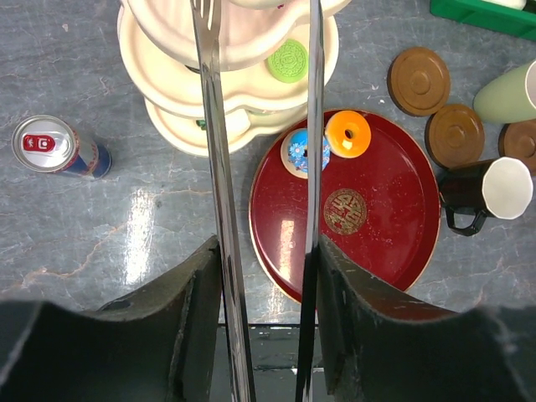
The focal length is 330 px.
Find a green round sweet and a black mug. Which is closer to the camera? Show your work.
Green round sweet: pixel (287, 63), depth: about 33.6 cm
Black mug: pixel (494, 188), depth: about 43.2 cm
Compare the depths: 33.6 < 43.2
Closer: green round sweet
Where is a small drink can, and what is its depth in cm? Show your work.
Position in the image: (47, 146)
Opposite edges: (58, 174), (65, 123)
Apparent size = sqrt((65 - 58)^2 + (174 - 123)^2) = 51 px
Real size: about 4.7 cm
Depth = focal length * real size / apparent size = 330 * 4.7 / 51 = 30.4 cm
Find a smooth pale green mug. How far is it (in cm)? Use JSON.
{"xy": [507, 100], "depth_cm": 48.7}
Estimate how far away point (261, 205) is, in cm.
46.8
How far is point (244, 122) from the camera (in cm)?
43.1
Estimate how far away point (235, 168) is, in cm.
46.4
